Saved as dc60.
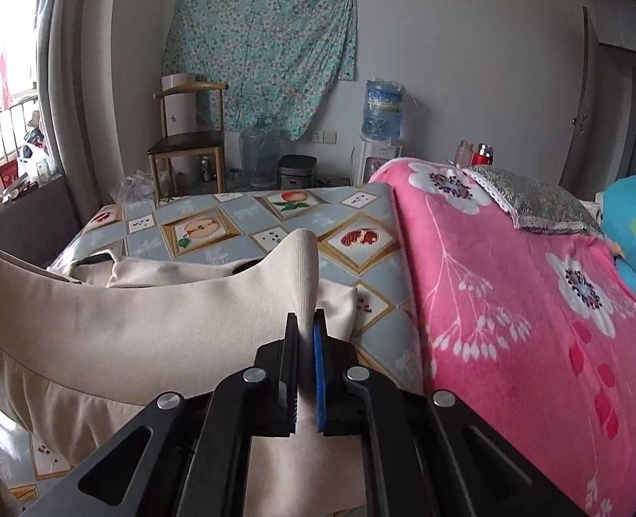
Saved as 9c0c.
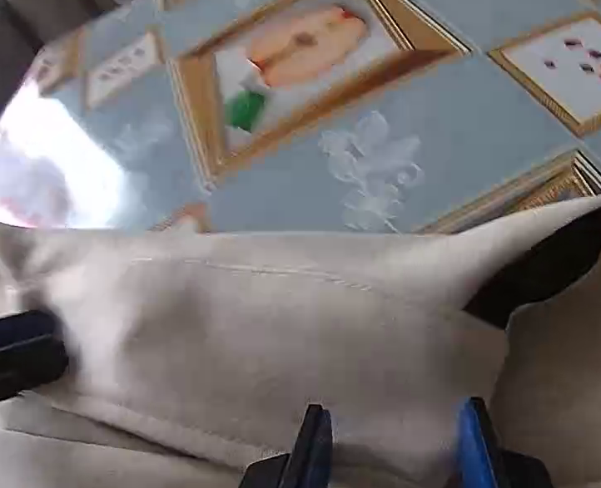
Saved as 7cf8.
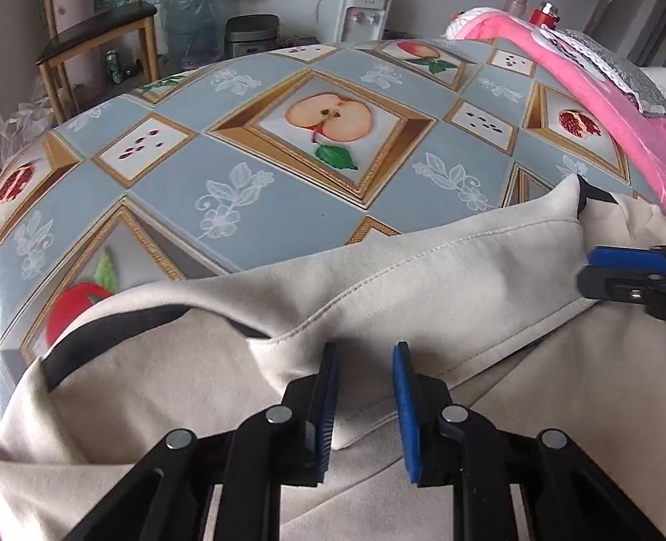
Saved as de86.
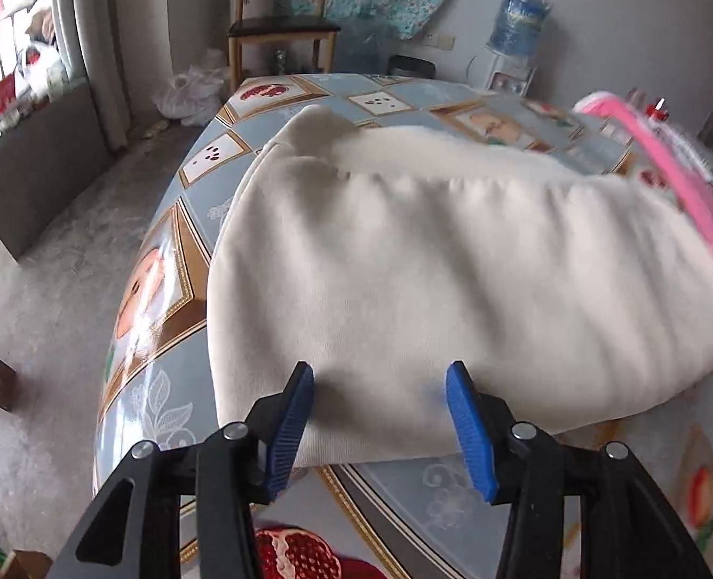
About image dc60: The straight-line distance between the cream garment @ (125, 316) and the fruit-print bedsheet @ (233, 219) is 0.38 meters.
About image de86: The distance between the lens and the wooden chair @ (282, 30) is 0.84 meters.
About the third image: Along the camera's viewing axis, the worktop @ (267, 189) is 0.19 meters out.
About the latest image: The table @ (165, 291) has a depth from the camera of 0.18 meters.
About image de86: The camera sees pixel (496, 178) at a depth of 0.21 meters.
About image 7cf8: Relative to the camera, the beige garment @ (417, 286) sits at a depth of 0.13 meters.
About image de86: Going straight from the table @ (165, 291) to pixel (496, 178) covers 0.24 meters.
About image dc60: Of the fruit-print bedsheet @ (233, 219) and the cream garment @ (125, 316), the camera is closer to the cream garment.
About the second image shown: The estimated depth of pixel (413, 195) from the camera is 0.18 meters.
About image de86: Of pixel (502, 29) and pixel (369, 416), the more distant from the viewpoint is pixel (502, 29).
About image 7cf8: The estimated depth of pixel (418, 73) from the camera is 0.30 meters.
